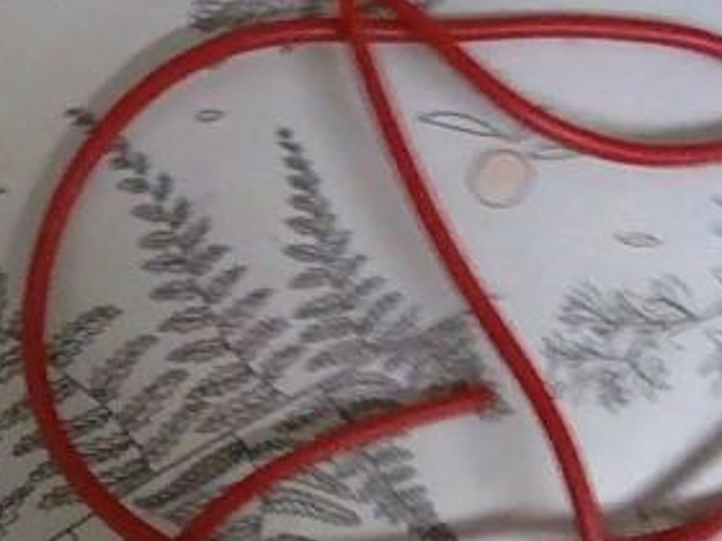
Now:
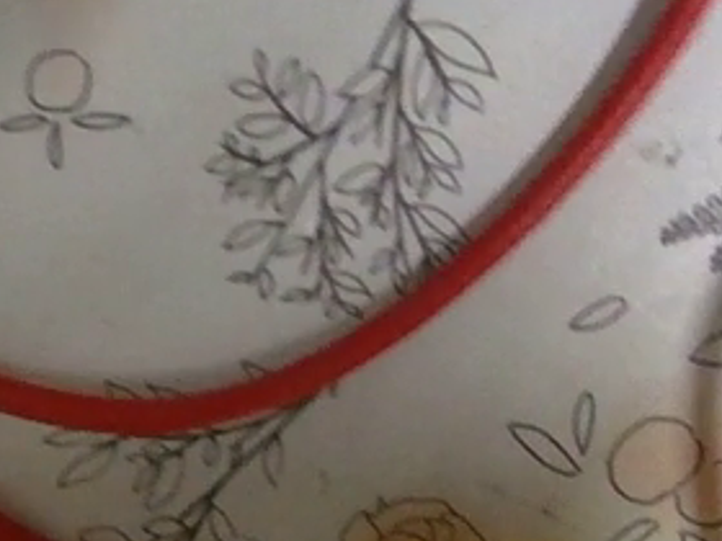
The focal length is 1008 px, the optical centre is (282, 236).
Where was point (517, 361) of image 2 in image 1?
out of view
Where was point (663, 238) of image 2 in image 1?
out of view
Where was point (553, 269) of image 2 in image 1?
out of view
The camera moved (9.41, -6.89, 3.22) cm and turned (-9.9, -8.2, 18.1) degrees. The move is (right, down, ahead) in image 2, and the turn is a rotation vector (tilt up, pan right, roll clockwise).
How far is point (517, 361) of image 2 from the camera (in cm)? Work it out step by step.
Same point in image 1: out of view, so can't triangulate
Estimated depth ≈ 9.1 cm
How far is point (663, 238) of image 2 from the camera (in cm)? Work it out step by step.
Same point in image 1: out of view, so can't triangulate
Estimated depth ≈ 8.9 cm
